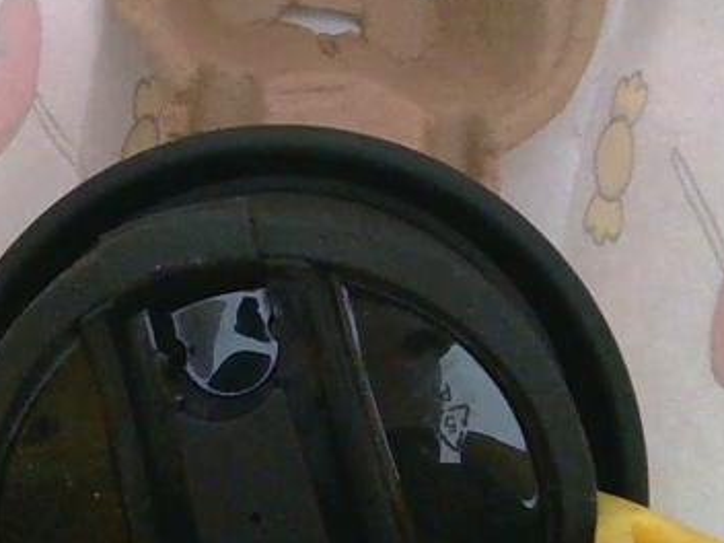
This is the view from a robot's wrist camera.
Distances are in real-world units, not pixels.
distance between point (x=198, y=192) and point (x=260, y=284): 2.0 cm
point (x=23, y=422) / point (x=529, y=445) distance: 5.0 cm
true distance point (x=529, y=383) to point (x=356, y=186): 3.0 cm
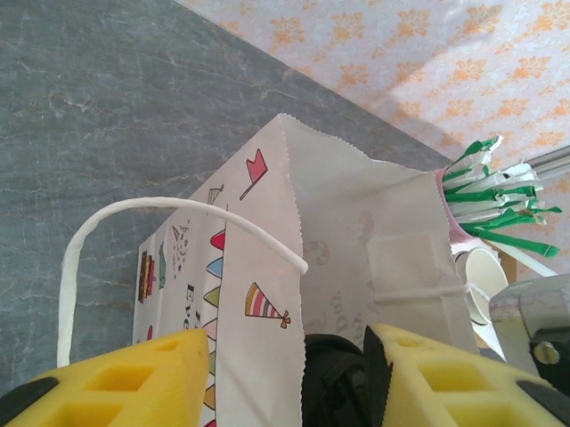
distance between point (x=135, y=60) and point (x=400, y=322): 41.6 cm
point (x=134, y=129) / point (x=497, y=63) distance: 56.8 cm
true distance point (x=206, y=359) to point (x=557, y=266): 85.3 cm
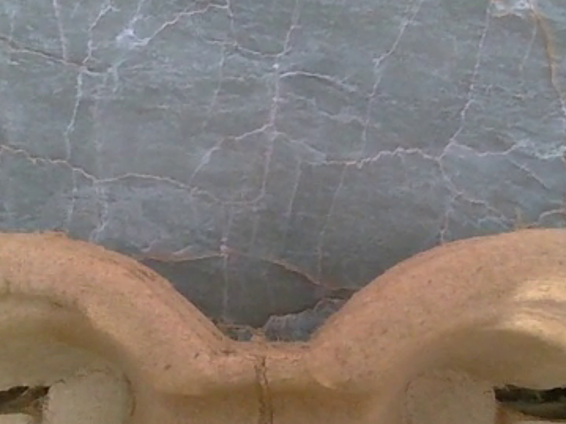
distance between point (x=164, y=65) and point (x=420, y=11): 6.2 cm
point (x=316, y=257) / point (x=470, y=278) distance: 6.9 cm
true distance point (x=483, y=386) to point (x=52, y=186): 10.3 cm
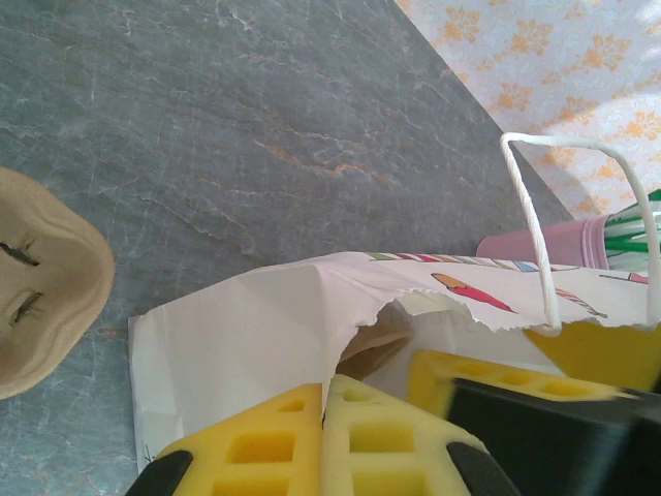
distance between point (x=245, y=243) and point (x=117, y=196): 10.5 cm
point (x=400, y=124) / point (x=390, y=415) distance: 47.4 cm
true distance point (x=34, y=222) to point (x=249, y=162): 18.4 cm
